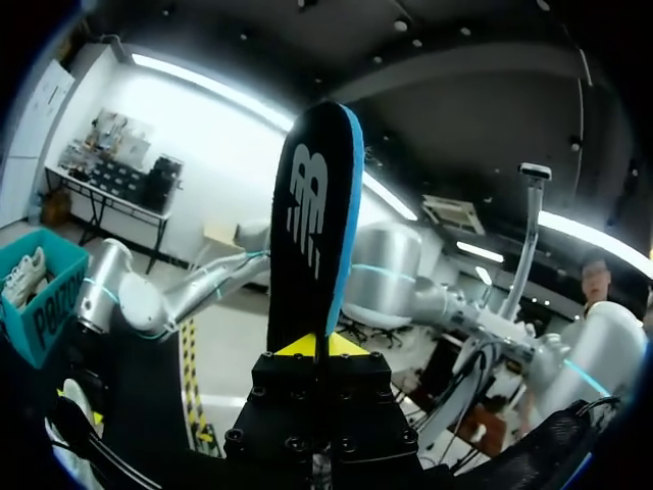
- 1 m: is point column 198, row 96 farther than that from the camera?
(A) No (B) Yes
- B
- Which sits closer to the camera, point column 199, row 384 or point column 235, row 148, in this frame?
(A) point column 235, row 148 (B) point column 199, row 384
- B
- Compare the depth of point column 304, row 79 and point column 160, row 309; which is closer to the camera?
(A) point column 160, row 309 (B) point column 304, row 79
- A
